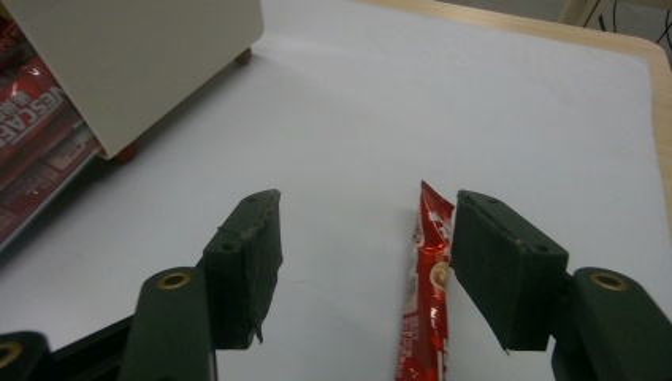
The estimated depth of the spot at pixel (110, 311) from the camera is 15.0 centimetres.
Measured from the camera, the spot at pixel (501, 315) is 7.7 centimetres away.
Measured from the camera, the spot at pixel (100, 277) is 16.1 centimetres away.
Measured from the camera, the spot at pixel (385, 188) is 19.6 centimetres away.
The spot at pixel (609, 164) sits 21.3 centimetres from the camera.
A string stretched from the spot at pixel (110, 311) to the spot at pixel (202, 229) would measure 5.3 centimetres.
The camera is separated from the spot at pixel (363, 210) by 18.6 centimetres.
